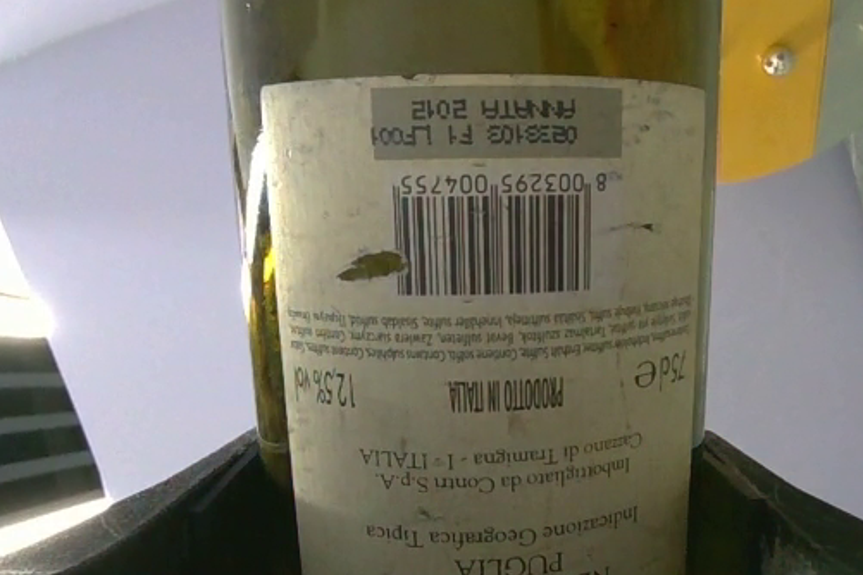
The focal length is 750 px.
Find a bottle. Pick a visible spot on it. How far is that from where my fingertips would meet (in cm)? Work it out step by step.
Where the fingertips would meet: pixel (494, 441), depth ~ 14.9 cm
Bottle: pixel (471, 76), depth ~ 8.4 cm
Ahead = object depth - fingertip depth = 8.4 - 14.9 = -6.5 cm
Right of the fingertips ~ 0.0 cm
Down from the fingertips ~ -4.9 cm
Distance = sqrt(ahead**2 + right**2 + down**2) = sqrt((-6.5)**2 + 0.0**2 + (-4.9)**2) = 8.1 cm
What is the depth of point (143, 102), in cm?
78.6
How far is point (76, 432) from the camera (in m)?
2.69
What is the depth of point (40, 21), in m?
0.74
